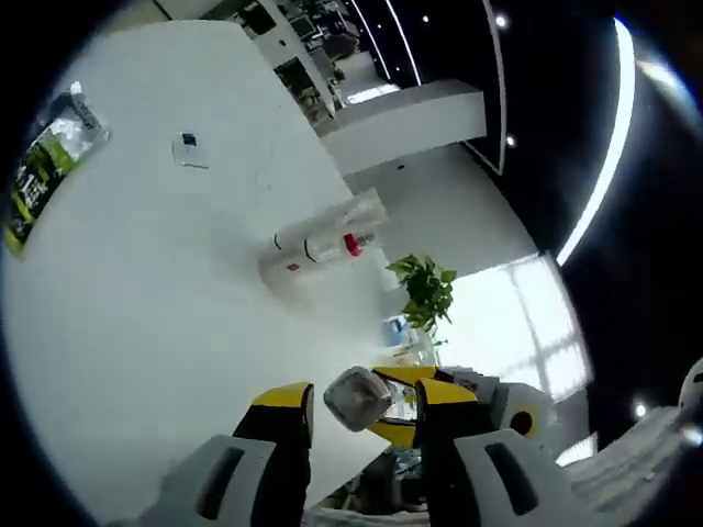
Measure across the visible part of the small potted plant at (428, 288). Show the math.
Real size: about 31.5 cm
Edge pixels: (417, 257), (438, 316)
Apparent size = sqrt((438 - 417)^2 + (316 - 257)^2) = 63 px
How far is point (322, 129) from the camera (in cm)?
230.2
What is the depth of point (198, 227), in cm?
21.1
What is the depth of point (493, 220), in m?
2.55
